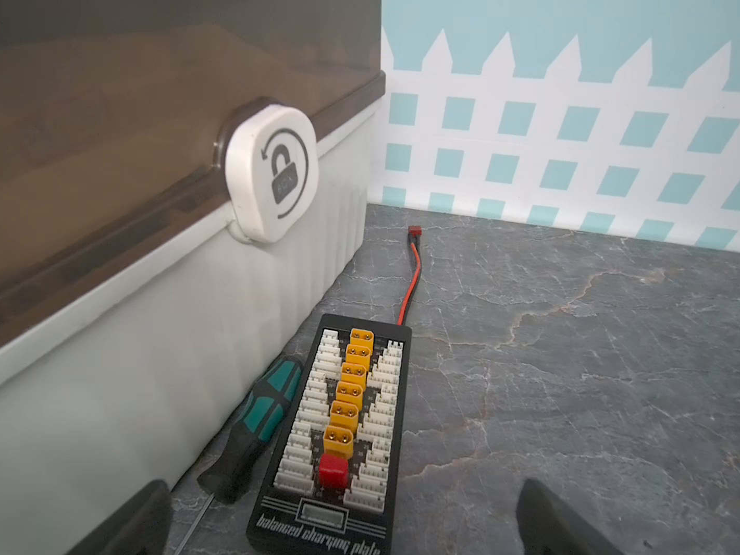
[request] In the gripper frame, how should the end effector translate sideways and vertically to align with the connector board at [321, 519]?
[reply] Left: 1.0 centimeters / down: 7.1 centimeters.
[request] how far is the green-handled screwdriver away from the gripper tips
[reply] 10.3 centimeters.
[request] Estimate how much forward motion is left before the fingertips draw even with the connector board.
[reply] 4.1 centimeters.
